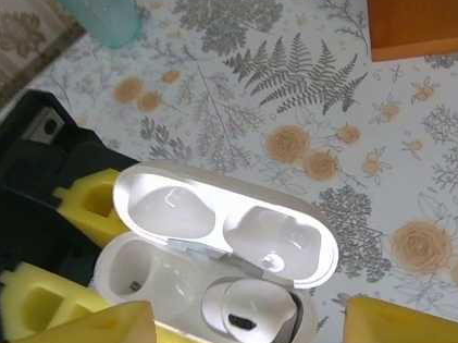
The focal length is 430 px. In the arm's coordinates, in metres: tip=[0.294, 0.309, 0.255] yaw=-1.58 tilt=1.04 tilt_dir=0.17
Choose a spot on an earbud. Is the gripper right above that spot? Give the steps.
Earbud: pixel (247, 317)
Spot straight below the gripper: (260, 328)
Offset right in the image ≈ -0.003 m
Offset up in the image ≈ 0.003 m
Image right, in the arm's axes = (cos(yaw), sin(yaw)) = (cos(-1.58), sin(-1.58)) = (-0.009, -1.000)
Image up, in the arm's axes = (-sin(yaw), cos(yaw)) = (1.000, -0.009)
Move = offset right × image right + offset up × image up = -0.003 × (-0.009, -1.000) + 0.003 × (1.000, -0.009) = (0.003, 0.003) m
Goal = tip + move = (0.294, 0.309) + (0.003, 0.003) = (0.297, 0.312) m
Distance to move = √(0.003² + 0.003²) = 0.004 m
Lined up (within 0.02 m)? 0.004 < 0.02, so yes
